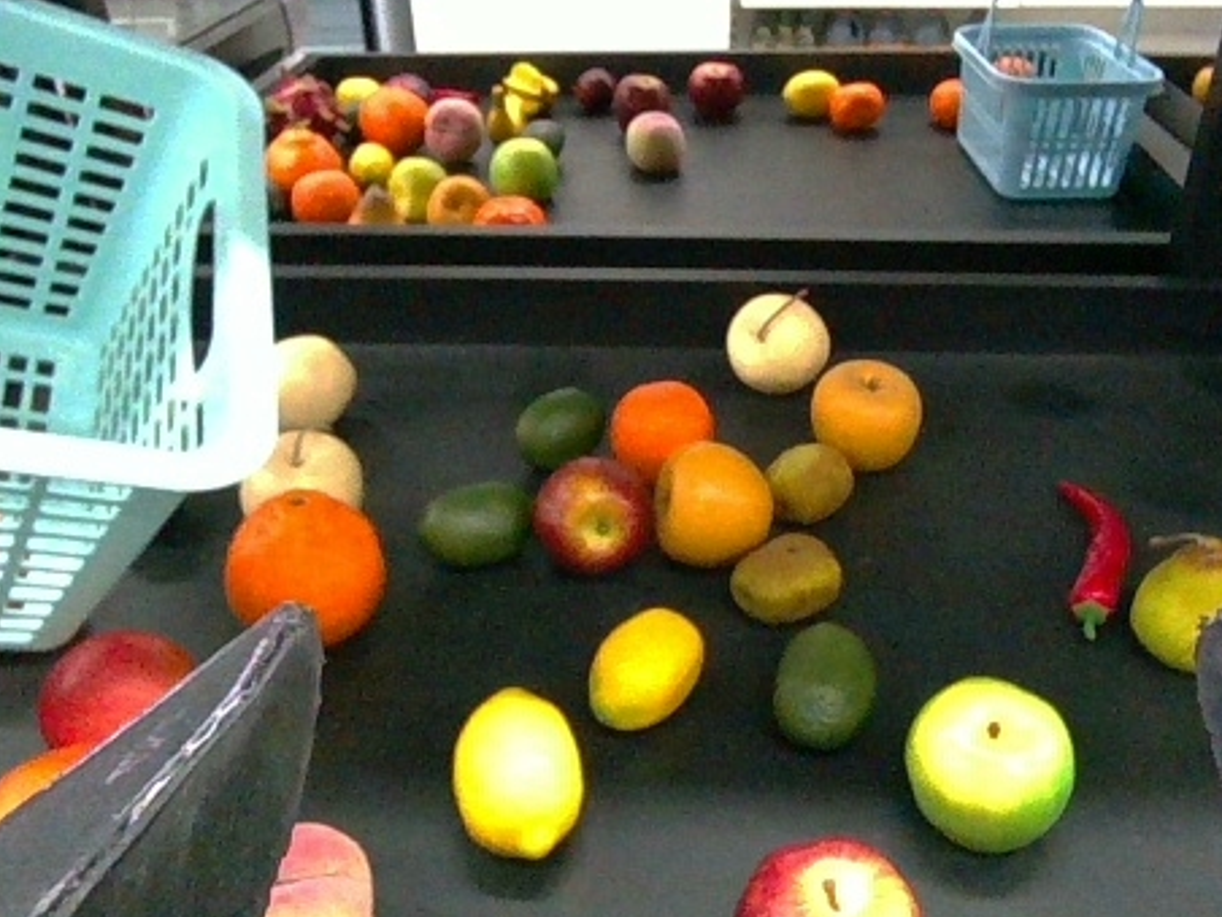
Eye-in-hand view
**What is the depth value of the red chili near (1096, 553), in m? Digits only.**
0.729

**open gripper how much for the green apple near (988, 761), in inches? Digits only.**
3.3

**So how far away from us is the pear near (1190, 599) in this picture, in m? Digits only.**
0.651

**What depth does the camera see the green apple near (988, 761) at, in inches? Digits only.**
21.2

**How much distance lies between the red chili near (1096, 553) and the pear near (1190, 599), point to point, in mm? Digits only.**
85

